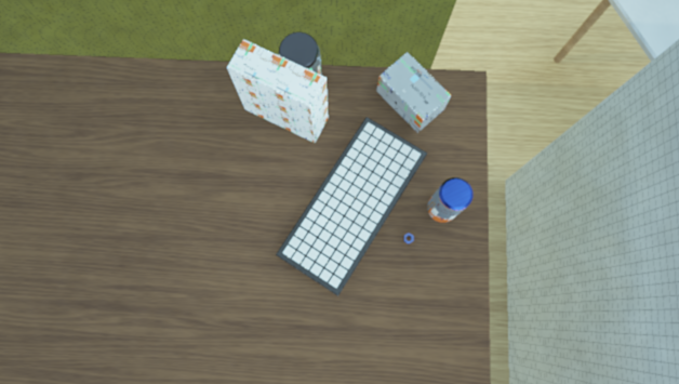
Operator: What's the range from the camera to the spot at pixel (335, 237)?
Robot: The spot at pixel (335, 237) lies at roughly 1061 mm from the camera.
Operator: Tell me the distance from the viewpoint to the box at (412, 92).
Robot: Along the camera's viewing axis, the box at (412, 92) is 1055 mm out.
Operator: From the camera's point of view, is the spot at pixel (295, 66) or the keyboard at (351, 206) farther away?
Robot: When the keyboard at (351, 206) and the spot at pixel (295, 66) are compared by camera distance, the farther is the keyboard at (351, 206).
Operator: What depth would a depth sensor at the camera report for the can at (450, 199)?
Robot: In camera coordinates, the can at (450, 199) has a depth of 956 mm.
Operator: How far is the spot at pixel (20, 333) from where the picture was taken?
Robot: The distance between the camera and the spot at pixel (20, 333) comes out to 1041 mm.
